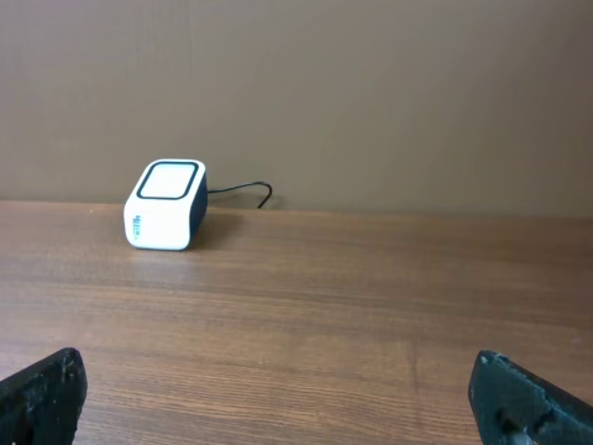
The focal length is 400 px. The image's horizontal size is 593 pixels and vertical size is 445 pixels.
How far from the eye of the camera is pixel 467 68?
528 millimetres

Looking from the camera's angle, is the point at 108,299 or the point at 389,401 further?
the point at 108,299

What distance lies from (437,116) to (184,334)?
432 millimetres

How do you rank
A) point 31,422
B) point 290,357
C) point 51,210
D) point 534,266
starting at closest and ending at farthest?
point 31,422
point 290,357
point 534,266
point 51,210

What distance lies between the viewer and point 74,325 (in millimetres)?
383

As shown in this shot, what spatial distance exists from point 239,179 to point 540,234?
43.7 cm

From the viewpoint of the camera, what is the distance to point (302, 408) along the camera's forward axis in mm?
302

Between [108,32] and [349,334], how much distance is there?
1.708ft

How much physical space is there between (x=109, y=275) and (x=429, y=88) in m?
0.473

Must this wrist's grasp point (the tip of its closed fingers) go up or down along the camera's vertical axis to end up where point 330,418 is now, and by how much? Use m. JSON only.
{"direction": "down", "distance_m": 0.109}

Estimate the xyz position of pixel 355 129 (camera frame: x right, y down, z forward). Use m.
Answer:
(0.083, -0.134, 0.578)

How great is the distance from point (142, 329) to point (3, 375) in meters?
0.116

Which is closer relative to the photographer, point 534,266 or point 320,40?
point 534,266

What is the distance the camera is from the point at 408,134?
1.879 ft

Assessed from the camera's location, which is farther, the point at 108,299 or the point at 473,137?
the point at 473,137

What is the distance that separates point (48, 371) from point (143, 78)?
1.903ft

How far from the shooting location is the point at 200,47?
55.0 cm

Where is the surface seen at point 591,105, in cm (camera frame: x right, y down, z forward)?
(38.1, -15.1, 53.3)

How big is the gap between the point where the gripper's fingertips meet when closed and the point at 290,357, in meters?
0.266

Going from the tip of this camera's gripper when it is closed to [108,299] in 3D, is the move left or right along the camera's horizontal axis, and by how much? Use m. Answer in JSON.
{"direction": "left", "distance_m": 0.198}

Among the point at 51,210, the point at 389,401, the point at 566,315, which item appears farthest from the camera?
the point at 51,210

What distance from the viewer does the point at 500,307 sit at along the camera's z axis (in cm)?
41.2

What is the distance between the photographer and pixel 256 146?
604 millimetres

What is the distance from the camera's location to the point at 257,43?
1.772 ft

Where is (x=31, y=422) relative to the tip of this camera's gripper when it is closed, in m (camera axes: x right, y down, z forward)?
(-0.046, 0.003, -0.022)

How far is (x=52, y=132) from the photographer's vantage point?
628 mm

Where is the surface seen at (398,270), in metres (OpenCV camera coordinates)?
(0.119, 0.056, 0.476)
